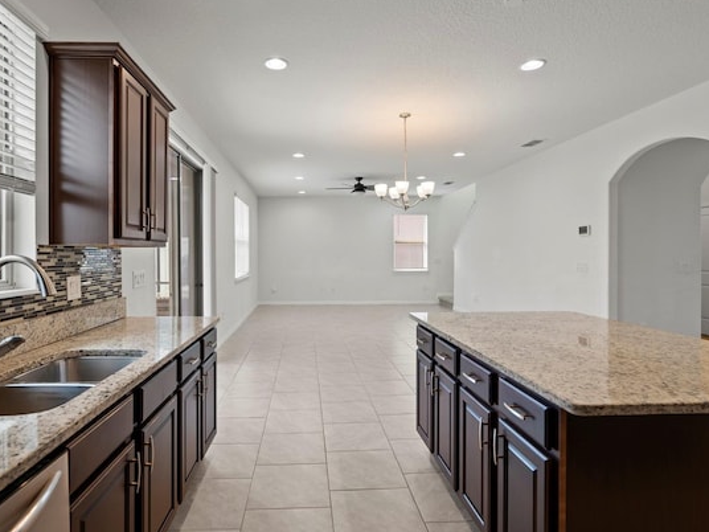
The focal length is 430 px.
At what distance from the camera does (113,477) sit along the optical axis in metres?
1.31

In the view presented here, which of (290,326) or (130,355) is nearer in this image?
(130,355)

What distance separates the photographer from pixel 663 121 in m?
4.10

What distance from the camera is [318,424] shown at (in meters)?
3.23

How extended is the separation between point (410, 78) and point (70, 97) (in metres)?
2.43

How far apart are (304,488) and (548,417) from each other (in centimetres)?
155

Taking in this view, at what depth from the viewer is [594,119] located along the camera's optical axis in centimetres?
462

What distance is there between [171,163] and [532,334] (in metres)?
3.58

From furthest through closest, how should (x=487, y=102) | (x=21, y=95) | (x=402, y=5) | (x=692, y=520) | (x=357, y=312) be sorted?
(x=357, y=312) > (x=487, y=102) > (x=402, y=5) > (x=21, y=95) > (x=692, y=520)

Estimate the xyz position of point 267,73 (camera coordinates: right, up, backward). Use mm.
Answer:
(-668, 1477, -3297)

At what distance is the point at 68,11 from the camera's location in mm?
2109

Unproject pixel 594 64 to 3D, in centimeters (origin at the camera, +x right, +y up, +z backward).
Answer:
(178, 150, -326)

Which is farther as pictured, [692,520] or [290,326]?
[290,326]

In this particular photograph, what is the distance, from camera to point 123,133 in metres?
1.98

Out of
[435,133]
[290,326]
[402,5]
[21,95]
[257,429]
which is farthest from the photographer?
[290,326]

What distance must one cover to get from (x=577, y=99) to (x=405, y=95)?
1606mm

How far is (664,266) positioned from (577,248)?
3.00 feet

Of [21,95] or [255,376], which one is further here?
[255,376]

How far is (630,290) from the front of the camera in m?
4.96

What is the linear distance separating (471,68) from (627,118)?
7.41ft

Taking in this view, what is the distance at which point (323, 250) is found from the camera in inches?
423

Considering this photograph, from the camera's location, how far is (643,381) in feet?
4.51

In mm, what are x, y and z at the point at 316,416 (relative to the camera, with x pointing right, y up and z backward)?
(-297, -1171, -3380)
